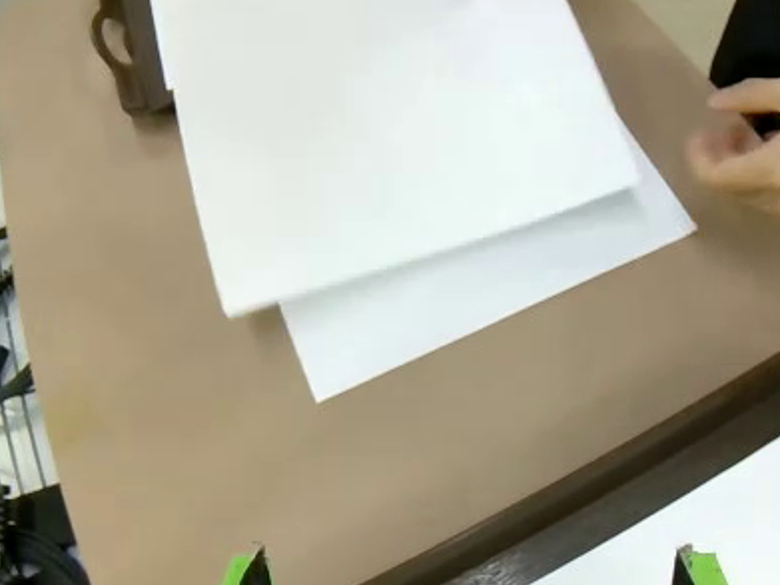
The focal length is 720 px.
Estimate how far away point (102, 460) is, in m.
0.47
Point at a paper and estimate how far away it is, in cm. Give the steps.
Pixel: (354, 332)
Edge pixels: (301, 360), (663, 180)
Size in pixels = sqrt((663 - 301)**2 + (360 - 180)**2) = 404 px
Real size ~ 29.5 cm
Distance = focal length * real size / size in pixels = 720 * 29.5 / 404 = 52.6 cm
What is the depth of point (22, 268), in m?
0.54
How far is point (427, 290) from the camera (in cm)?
49.8
